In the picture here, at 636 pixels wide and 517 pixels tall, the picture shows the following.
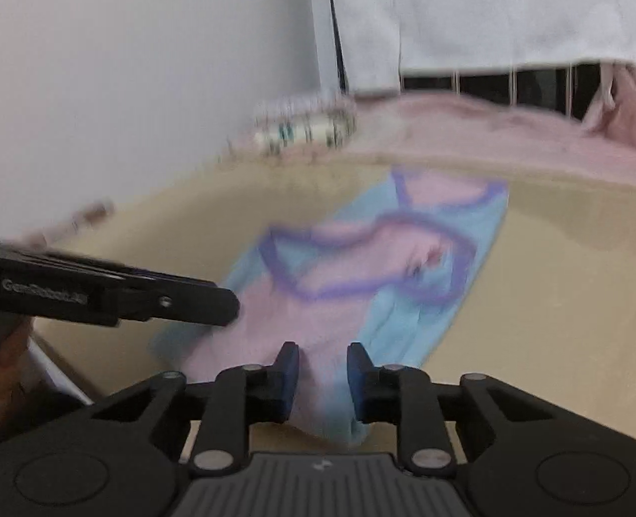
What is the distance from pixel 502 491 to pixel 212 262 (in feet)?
0.966

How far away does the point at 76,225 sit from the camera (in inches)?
17.91

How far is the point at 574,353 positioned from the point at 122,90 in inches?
25.41

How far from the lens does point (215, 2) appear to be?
60.6cm

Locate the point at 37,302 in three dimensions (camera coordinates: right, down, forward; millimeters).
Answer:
(-111, 17, 116)

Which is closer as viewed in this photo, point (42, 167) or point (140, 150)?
point (42, 167)

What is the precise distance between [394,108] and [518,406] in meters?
0.770

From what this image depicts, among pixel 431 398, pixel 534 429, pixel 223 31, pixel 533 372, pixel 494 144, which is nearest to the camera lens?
pixel 534 429

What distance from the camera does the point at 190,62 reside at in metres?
0.598

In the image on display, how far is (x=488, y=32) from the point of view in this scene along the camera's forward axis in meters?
0.600

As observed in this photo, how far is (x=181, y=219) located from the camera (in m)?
0.425

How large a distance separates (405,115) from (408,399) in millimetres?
617

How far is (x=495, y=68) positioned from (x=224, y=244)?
65.7 cm

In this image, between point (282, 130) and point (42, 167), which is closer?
point (42, 167)

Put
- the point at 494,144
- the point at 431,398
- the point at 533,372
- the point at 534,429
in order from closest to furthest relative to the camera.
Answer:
the point at 534,429, the point at 431,398, the point at 533,372, the point at 494,144

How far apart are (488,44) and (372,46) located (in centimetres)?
25.1

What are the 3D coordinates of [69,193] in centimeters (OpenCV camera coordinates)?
(-36.1, -9.5, 44.9)

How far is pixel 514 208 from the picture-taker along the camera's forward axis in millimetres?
346

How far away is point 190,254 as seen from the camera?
13.11 inches

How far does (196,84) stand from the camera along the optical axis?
62.6 cm

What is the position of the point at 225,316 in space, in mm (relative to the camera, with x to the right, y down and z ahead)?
(-46, 29, 181)

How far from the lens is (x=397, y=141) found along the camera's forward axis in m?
0.578
